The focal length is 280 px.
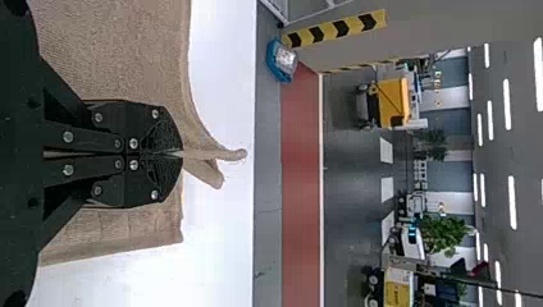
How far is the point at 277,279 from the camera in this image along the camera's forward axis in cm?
225.5

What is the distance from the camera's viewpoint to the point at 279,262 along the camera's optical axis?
2302mm

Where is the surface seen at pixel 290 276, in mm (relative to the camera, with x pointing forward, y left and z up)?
(2445, -127, -1101)

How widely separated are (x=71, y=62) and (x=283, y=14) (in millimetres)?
2193

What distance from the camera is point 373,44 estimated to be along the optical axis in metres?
2.212

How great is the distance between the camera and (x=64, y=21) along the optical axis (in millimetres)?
219

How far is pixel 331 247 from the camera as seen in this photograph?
335.2 centimetres

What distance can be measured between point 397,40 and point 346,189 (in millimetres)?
2278

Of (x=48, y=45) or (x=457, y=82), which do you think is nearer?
(x=48, y=45)

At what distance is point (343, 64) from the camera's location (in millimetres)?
2629

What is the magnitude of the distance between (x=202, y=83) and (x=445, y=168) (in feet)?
48.170

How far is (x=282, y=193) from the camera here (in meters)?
2.350

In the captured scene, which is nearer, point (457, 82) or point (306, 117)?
point (306, 117)

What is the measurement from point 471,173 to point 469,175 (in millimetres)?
165

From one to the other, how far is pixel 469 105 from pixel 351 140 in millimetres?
10650

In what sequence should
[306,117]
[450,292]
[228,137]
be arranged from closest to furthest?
[228,137]
[306,117]
[450,292]

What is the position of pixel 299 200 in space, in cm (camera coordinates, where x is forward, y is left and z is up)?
(262.8, -22.0, -45.3)

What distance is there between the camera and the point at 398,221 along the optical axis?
8.252 metres

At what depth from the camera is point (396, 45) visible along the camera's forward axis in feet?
7.319

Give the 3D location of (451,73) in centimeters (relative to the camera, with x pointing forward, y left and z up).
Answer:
(1193.0, -760.4, 341.4)

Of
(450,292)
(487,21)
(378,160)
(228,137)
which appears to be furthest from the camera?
(450,292)

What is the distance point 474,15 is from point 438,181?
12.822 m

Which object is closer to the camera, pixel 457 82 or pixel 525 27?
pixel 525 27
